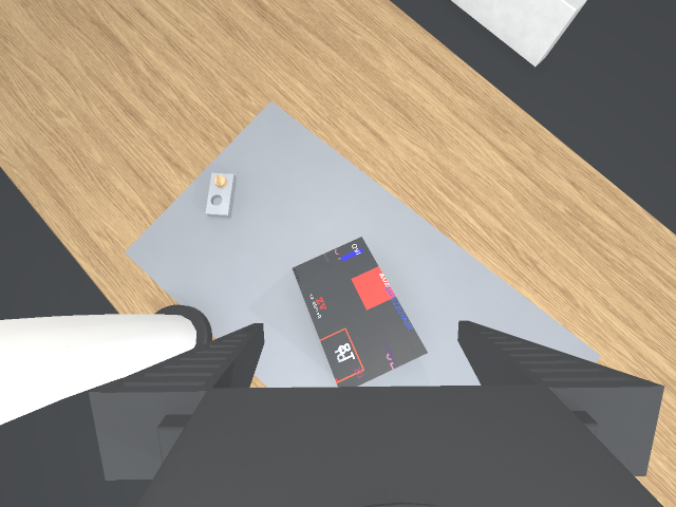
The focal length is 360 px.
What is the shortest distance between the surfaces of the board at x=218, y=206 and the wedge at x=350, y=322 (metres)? 0.119
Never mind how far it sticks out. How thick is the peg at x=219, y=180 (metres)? 0.017
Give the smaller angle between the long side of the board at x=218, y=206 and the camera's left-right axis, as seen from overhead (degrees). 86
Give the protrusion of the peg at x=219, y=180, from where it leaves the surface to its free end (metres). 0.011
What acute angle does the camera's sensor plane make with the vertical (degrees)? 78
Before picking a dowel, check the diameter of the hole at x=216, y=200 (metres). 0.017
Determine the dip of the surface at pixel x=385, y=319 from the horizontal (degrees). 23
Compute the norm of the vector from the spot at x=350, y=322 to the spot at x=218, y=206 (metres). 0.254
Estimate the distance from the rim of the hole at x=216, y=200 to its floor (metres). 0.009
